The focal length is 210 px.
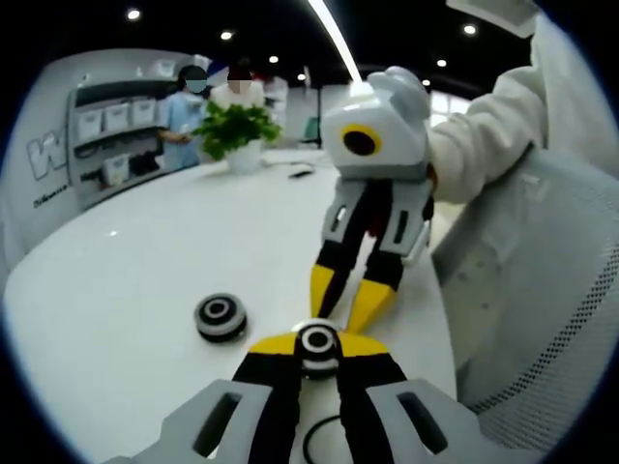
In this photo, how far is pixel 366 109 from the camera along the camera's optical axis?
10.0cm

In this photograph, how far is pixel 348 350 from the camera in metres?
0.09

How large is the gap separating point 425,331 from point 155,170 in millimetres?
2615

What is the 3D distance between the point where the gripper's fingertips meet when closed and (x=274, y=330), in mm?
49

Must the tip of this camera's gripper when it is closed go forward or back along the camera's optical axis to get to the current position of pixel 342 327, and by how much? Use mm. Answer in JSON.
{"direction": "forward", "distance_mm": 36}

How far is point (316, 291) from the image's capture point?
15.0 centimetres

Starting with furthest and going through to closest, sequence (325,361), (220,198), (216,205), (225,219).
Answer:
(220,198), (216,205), (225,219), (325,361)

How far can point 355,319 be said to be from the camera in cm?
12.5

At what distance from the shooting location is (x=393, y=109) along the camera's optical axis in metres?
0.10

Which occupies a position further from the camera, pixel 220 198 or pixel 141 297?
pixel 220 198

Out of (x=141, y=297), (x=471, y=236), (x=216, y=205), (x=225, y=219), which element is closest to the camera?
(x=141, y=297)

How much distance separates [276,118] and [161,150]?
8.794 feet

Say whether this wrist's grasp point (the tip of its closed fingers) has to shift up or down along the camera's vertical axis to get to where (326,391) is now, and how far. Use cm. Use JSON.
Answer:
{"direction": "down", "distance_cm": 3.7}

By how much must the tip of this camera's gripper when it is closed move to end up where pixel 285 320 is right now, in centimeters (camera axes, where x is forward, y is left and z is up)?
(4.1, 2.6, -0.8)

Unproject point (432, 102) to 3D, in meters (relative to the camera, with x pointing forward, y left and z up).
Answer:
(3.582, -2.872, 3.272)

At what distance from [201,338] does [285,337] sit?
0.08 metres

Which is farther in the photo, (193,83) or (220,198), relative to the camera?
(193,83)

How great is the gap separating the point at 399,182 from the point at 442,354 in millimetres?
140

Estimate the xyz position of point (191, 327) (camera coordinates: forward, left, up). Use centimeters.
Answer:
(13.9, 10.3, -7.5)

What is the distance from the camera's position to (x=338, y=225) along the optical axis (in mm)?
166

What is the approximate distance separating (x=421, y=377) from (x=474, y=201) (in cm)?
22.0

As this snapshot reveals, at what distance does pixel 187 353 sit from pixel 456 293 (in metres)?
1.47

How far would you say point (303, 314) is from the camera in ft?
0.54

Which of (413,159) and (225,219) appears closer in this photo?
(413,159)

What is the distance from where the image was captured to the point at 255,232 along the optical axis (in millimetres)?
294

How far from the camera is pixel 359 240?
0.18m

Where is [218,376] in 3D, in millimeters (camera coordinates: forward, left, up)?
(105, 65, -94)
